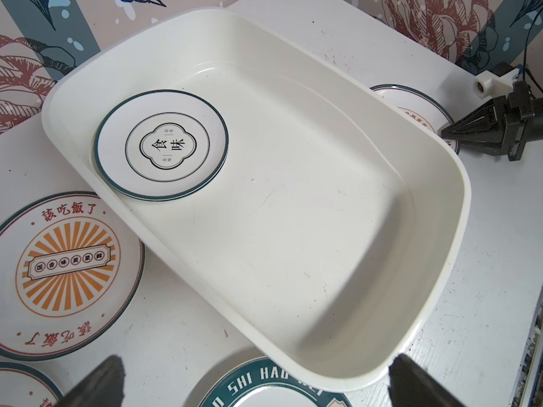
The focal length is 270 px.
Depth-wise, along the approach, the plate seen at (58,265) lies in front of the fingers by 19.9 cm.
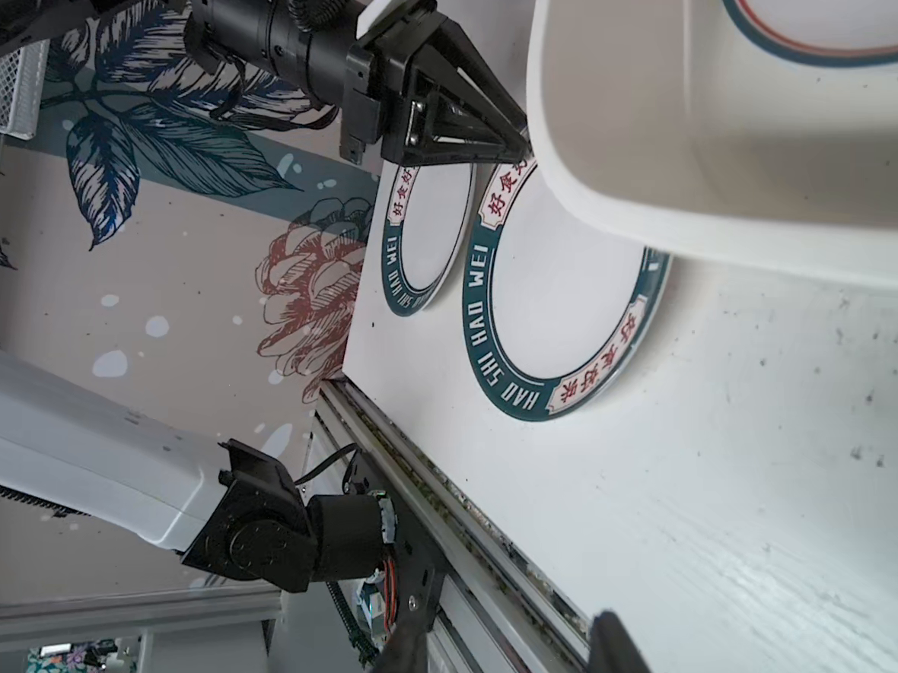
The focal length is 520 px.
Depth-wise, along the approach, the green-rimmed plate seen at (562,286) lies in front of the fingers by 22.0 cm.
